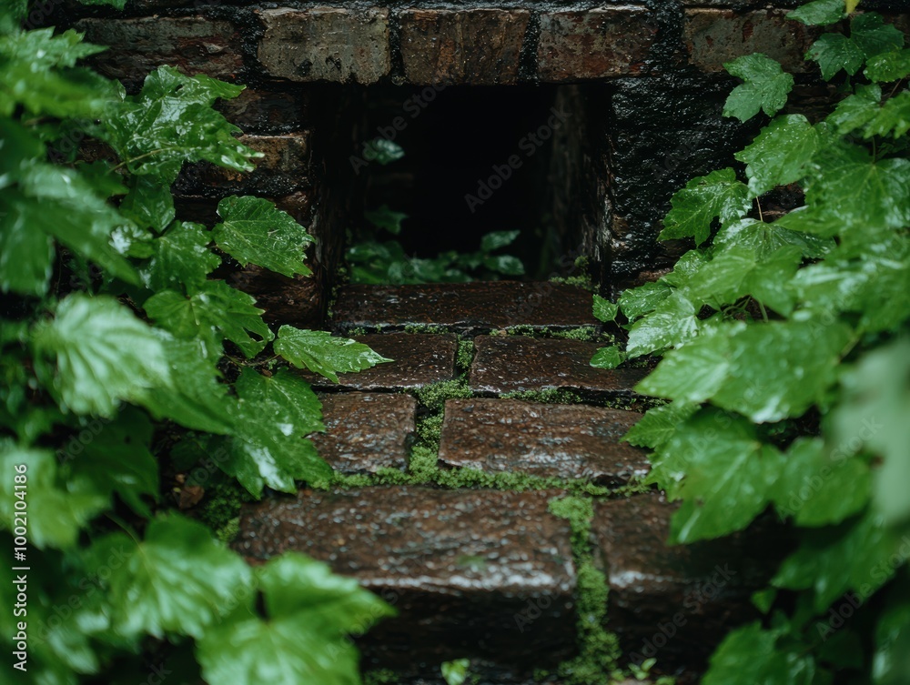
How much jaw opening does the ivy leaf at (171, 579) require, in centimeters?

8.2 cm

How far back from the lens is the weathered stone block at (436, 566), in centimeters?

61.9 cm

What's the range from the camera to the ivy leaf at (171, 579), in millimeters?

561 mm

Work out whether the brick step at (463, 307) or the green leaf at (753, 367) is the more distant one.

The brick step

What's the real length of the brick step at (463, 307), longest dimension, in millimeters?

242 mm

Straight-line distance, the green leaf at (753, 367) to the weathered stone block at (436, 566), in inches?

9.1 in

